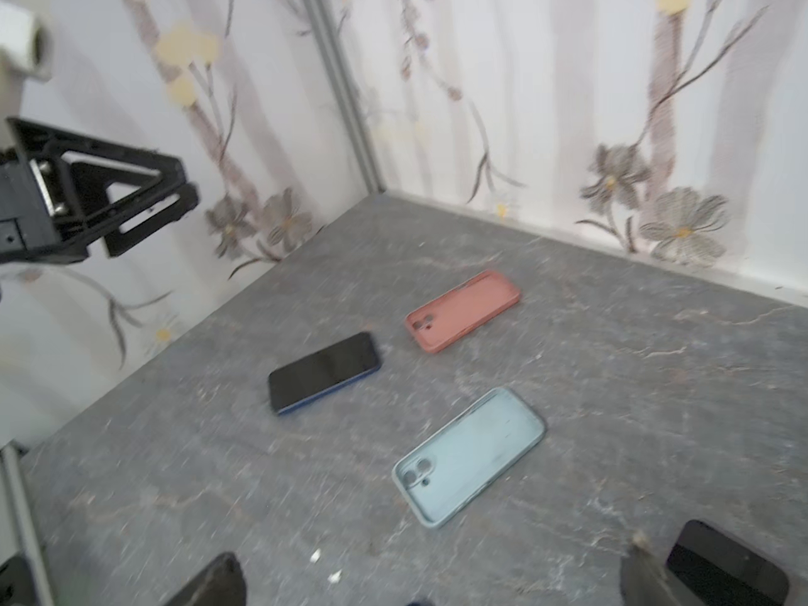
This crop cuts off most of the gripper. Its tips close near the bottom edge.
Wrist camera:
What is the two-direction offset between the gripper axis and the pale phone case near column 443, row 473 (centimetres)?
It's 1.9 centimetres right and 22.1 centimetres down.
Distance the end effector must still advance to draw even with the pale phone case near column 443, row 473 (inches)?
About 10.3 inches along the axis.
